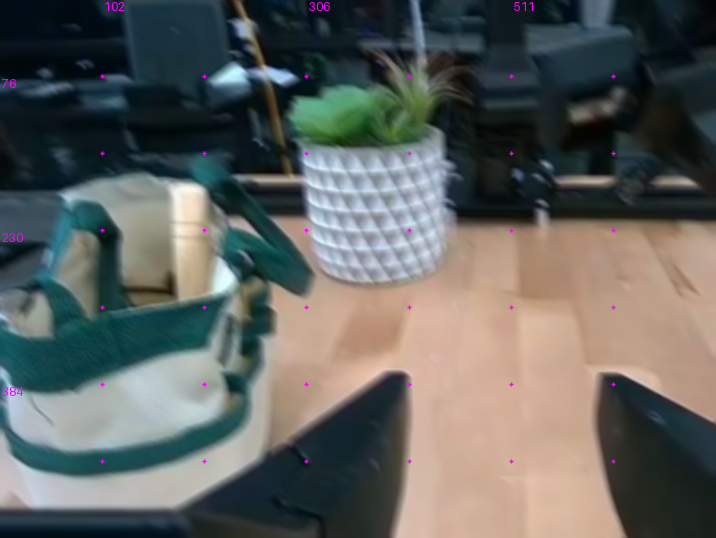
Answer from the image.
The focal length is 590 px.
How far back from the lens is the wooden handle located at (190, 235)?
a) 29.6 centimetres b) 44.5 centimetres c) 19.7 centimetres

a)

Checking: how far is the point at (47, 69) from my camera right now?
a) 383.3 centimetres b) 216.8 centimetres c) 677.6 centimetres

a)

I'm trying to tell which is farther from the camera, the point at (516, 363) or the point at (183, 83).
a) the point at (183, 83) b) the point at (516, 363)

a)

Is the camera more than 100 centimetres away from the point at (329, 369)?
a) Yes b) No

b)

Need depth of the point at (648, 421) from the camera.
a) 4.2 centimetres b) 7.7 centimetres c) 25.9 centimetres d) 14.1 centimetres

b)

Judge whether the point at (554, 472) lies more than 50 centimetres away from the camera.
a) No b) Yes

a)

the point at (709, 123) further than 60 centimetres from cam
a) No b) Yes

a)

